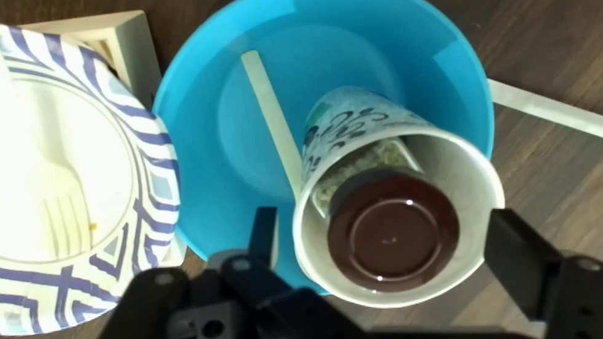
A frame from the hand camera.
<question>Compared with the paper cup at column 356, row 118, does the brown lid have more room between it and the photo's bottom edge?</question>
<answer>no</answer>
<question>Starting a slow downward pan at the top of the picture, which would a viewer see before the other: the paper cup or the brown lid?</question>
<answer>the paper cup</answer>
